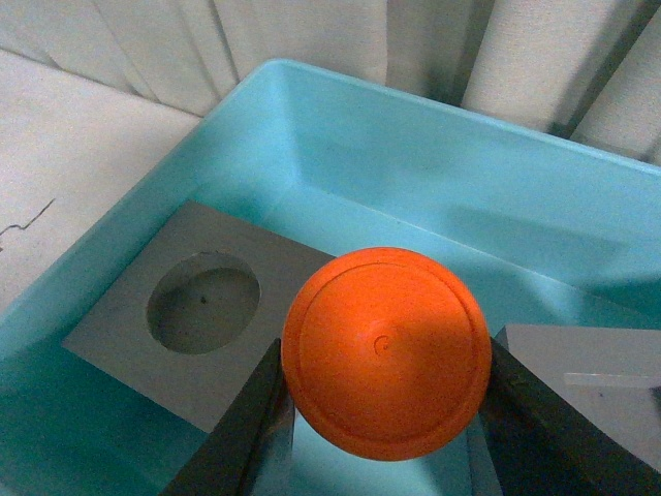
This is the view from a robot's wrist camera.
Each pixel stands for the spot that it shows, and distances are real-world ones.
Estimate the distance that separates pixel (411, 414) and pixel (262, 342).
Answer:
A string stretched from pixel (411, 414) to pixel (262, 342) would measure 0.094 m.
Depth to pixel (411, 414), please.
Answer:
Along the camera's viewing axis, pixel (411, 414) is 0.085 m out.
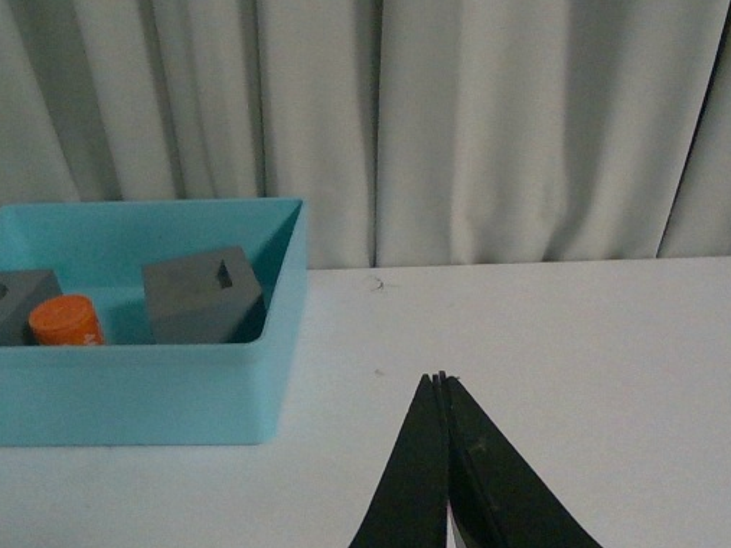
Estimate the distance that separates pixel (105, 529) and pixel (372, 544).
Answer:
A string stretched from pixel (105, 529) to pixel (372, 544) would measure 0.386 m.
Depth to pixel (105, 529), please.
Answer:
Along the camera's viewing axis, pixel (105, 529) is 0.381 m out.
